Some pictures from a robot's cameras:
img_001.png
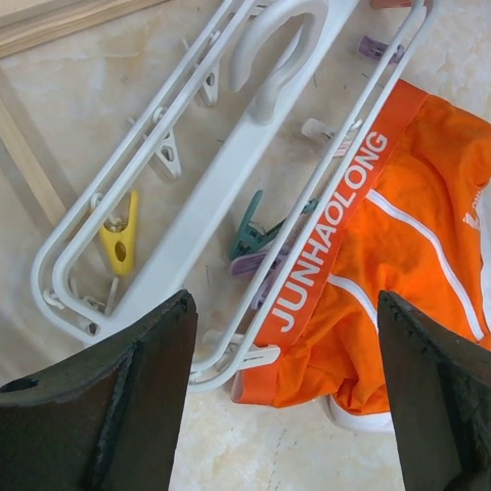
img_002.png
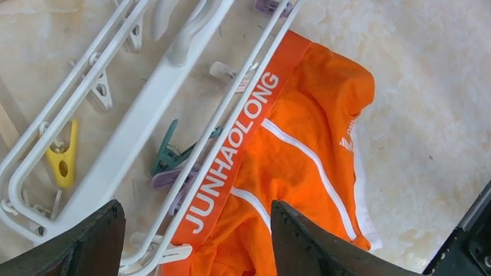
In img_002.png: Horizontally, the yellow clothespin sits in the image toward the left.
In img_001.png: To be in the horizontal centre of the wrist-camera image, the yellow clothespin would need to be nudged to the right.
